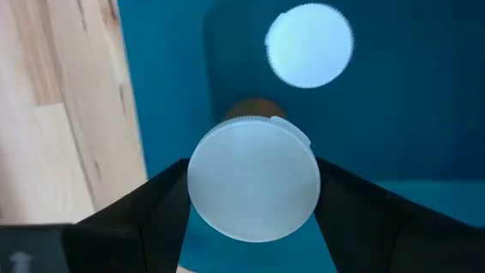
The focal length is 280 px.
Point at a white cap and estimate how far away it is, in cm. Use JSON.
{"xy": [255, 177], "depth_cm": 9.3}
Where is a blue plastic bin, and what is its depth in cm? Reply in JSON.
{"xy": [395, 121], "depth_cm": 14.5}
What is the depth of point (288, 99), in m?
0.15
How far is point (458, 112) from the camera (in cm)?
13.8
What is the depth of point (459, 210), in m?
0.15
